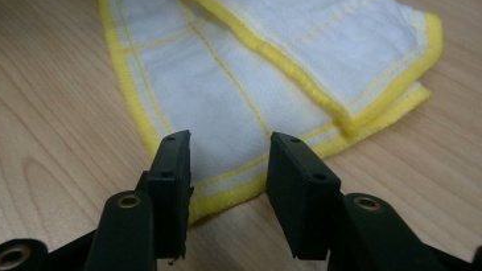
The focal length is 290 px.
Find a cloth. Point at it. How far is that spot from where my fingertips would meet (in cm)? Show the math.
Where the fingertips would meet: at (224, 160), depth ~ 11.2 cm
Cloth: at (247, 61), depth ~ 13.3 cm
Ahead = object depth - fingertip depth = 13.3 - 11.2 = 2.1 cm
Right of the fingertips ~ 1.2 cm
Down from the fingertips ~ -4.5 cm
Distance = sqrt(ahead**2 + right**2 + down**2) = sqrt(2.1**2 + 1.2**2 + (-4.5)**2) = 5.1 cm
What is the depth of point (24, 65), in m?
0.143
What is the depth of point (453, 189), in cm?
11.5
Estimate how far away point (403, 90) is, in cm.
12.3
